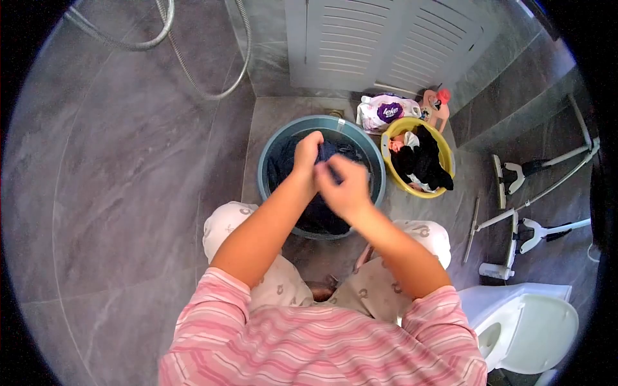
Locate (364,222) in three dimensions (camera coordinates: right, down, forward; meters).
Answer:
(0.093, 0.033, 0.296)

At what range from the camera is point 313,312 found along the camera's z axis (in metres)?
0.393

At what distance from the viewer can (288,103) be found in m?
0.898

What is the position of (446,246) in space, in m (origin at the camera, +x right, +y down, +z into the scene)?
(0.313, 0.100, 0.349)

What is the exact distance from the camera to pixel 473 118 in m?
0.877

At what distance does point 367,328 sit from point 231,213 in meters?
0.337

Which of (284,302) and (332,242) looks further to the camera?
(332,242)

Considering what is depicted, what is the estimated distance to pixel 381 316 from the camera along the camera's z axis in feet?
1.245

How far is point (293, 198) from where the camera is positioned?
1.057ft

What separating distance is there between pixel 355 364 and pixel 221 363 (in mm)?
193

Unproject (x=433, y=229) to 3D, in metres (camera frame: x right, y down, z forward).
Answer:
(0.282, 0.062, 0.363)

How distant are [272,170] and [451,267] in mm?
1061

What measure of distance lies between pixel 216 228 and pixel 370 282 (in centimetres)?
37.4

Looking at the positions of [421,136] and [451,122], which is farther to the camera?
[451,122]

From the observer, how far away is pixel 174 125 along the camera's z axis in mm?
327

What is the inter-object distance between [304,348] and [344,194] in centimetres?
26.3

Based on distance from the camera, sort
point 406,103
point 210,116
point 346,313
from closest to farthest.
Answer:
point 346,313 → point 210,116 → point 406,103

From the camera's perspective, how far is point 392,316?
367 mm

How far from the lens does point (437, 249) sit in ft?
1.099

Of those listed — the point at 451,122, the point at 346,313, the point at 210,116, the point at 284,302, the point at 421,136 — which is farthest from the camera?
the point at 451,122

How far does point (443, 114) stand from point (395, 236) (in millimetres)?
762

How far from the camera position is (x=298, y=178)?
320mm

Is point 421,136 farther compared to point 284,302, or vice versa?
point 421,136
